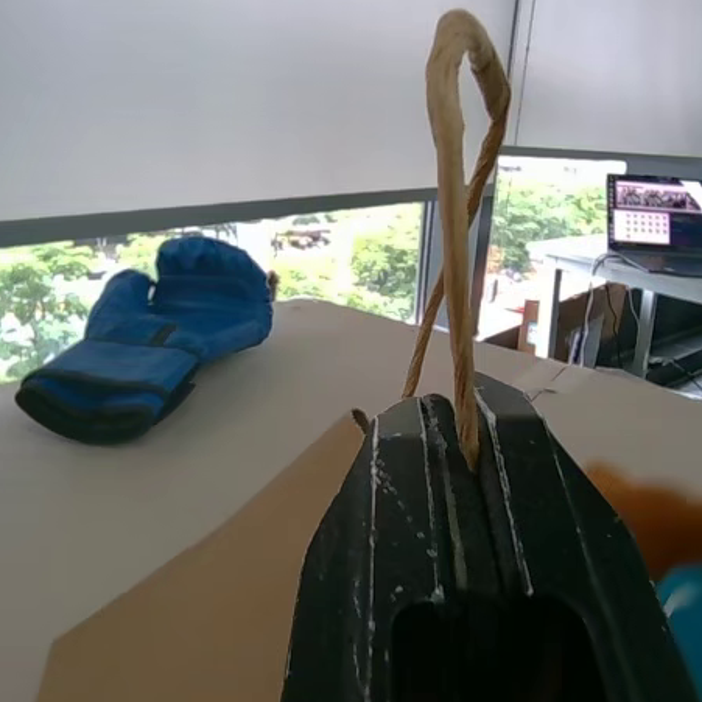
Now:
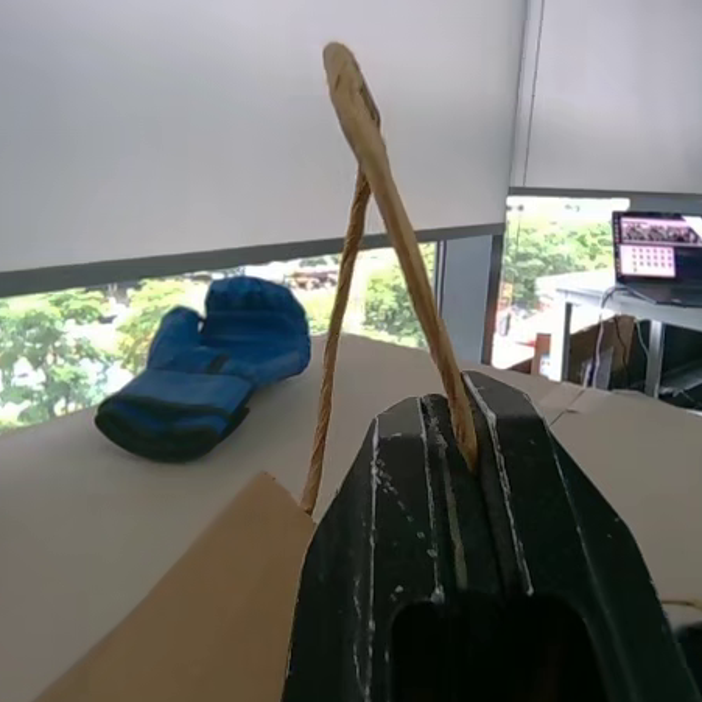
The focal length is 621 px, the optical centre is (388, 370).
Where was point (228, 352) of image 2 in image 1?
[176, 321]
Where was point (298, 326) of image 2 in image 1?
[257, 292]
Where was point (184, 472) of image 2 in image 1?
[116, 455]
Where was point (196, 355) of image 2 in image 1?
[141, 324]
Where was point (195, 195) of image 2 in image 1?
[154, 147]
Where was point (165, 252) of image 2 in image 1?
[122, 210]
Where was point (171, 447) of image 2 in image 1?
[104, 427]
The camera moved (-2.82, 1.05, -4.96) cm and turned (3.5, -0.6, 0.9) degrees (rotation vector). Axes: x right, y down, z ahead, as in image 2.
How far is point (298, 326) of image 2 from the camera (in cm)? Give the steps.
In image 1: (257, 292)
Lens distortion: small
Corrected for the turn = (257, 292) rotated by (-3.5, 0.6, -0.9) degrees = (264, 332)
Parallax in x = 264 − 298 = -34 px
Pixels from centre = 264 − 388 = -124 px
Depth = (focal length × move right − pixels from centre × move ahead) / parallax = (621 × (-2.82) − (-124) × (-4.96)) / (-34) = (-1751.22 − 615.04) / (-34) = -2366.26 / (-34) = 69.6 cm
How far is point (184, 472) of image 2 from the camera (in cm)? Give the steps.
In image 1: (116, 455)
Lens distortion: small
Corrected for the turn = (116, 455) rotated by (-3.5, 0.6, -0.9) degrees = (123, 498)
Parallax in x = 123 − 184 = -61 px
Pixels from centre = 123 − 388 = -265 px
Depth = (focal length × move right − pixels from centre × move ahead) / parallax = (621 × (-2.82) − (-265) × (-4.96)) / (-61) = (-1751.22 − 1314.4) / (-61) = -3065.62 / (-61) = 50.3 cm
